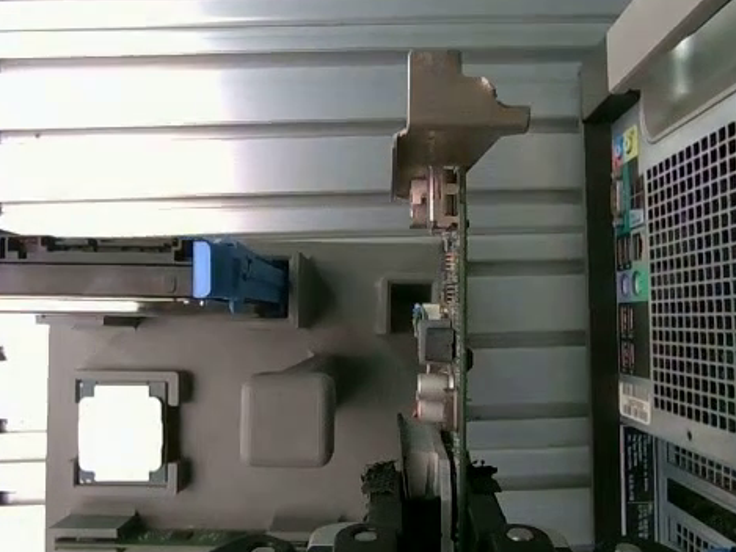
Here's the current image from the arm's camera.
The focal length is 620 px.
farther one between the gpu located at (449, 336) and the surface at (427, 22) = surface at (427, 22)
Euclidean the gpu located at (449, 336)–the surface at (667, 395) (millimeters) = 163
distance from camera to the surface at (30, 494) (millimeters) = 341
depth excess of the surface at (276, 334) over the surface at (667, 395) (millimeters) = 73
